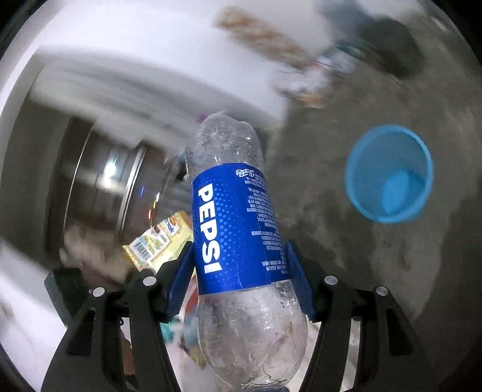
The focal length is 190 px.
The blue label at (238, 249): how wide?
Options: 21 mm | 80 mm | 32 mm | 51 mm
51 mm
Can you tell how far the blue label at (238, 249) is from the camera?
Options: 66 mm | 198 mm | 95 mm | 137 mm
95 mm
Measure the round blue plastic bin at (389, 176) to the blue label at (238, 249), straight line.
Options: 895 mm | 622 mm
622 mm
